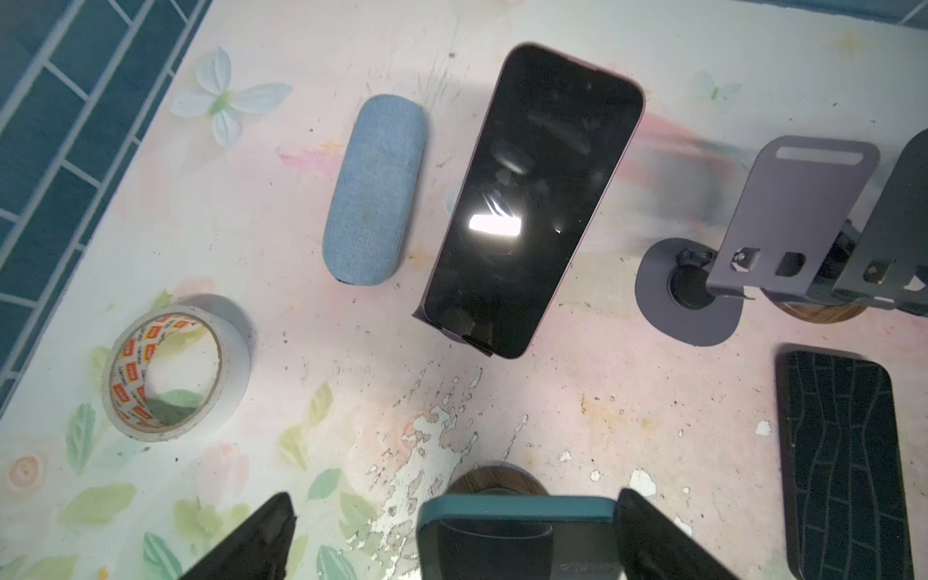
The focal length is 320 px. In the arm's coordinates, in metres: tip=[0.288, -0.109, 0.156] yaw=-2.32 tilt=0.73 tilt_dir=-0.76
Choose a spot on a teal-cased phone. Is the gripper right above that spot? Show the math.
Teal-cased phone: at (517, 537)
Spot straight below the gripper: (448, 496)
Offset right in the picture ≈ 0.023 m
Offset up in the picture ≈ -0.013 m
Picture right, in the arm's axes = (cos(yaw), sin(yaw)) = (cos(-2.32), sin(-2.32)) = (-0.681, -0.732)
Picture up, in the arm's axes = (-sin(yaw), cos(yaw)) = (0.732, -0.681)
Move = offset right * picture right + offset up * picture up = 0.023 * (-0.681, -0.732) + (-0.013) * (0.732, -0.681) = (-0.025, -0.008) m
New position = tip + move = (0.288, -0.109) + (-0.025, -0.008) = (0.263, -0.117) m
Length of the move = sqrt((-0.025)^2 + (-0.008)^2) = 0.026 m
Lined up (within 0.02 m)? 0.026 >= 0.02, so no
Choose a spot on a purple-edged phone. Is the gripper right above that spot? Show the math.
Purple-edged phone: at (532, 201)
Spot straight below the gripper: (448, 496)
Offset right in the picture ≈ 0.046 m
Offset up in the picture ≈ 0.126 m
Picture right, in the arm's axes = (cos(yaw), sin(yaw)) = (cos(-2.32), sin(-2.32)) = (-0.681, -0.732)
Picture up, in the arm's axes = (-sin(yaw), cos(yaw)) = (0.732, -0.681)
Move = offset right * picture right + offset up * picture up = 0.046 * (-0.681, -0.732) + 0.126 * (0.732, -0.681) = (0.061, -0.119) m
New position = tip + move = (0.288, -0.109) + (0.061, -0.119) = (0.349, -0.228) m
Length of the move = sqrt(0.061^2 + (-0.119)^2) = 0.134 m
Lined up (within 0.02 m)? 0.134 >= 0.02, so no
